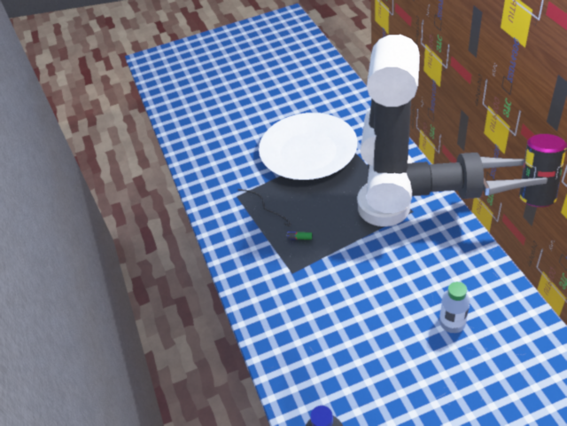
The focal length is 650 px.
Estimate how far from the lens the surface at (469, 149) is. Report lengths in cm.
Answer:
approximately 174.0 centimeters
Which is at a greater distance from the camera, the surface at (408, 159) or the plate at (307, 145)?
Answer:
the plate at (307, 145)
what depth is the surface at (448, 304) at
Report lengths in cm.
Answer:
approximately 107.8 centimeters
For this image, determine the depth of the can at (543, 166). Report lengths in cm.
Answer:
approximately 115.0 centimeters
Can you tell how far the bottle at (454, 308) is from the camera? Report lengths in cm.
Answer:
approximately 107.4 centimeters
